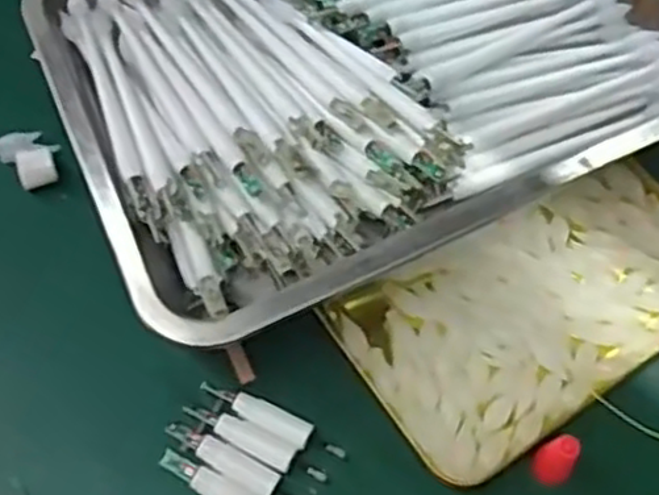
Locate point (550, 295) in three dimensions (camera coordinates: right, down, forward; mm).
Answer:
(119, 26, 465)

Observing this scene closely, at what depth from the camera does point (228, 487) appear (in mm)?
419

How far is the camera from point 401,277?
1.549ft

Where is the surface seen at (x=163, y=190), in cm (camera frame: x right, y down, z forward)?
(-8.2, -2.9, 43.8)

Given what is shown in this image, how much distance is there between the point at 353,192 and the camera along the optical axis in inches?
17.75

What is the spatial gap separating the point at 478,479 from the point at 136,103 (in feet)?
0.860

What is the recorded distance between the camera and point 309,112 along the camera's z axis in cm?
46.5

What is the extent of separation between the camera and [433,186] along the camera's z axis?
46.7 centimetres

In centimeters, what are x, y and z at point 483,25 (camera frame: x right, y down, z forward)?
(9.1, -13.1, 50.3)

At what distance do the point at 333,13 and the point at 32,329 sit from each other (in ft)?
0.795

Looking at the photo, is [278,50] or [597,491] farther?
[278,50]

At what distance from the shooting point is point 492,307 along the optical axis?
462mm

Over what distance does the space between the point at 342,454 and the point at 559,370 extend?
0.117 meters

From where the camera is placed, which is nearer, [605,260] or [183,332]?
[183,332]

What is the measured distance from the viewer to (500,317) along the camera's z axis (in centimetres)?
45.8

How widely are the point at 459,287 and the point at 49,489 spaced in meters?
0.226

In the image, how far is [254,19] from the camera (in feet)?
1.698

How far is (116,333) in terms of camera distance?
47.3cm

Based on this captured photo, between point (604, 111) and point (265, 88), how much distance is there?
19.2cm

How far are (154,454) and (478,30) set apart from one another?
0.292 m
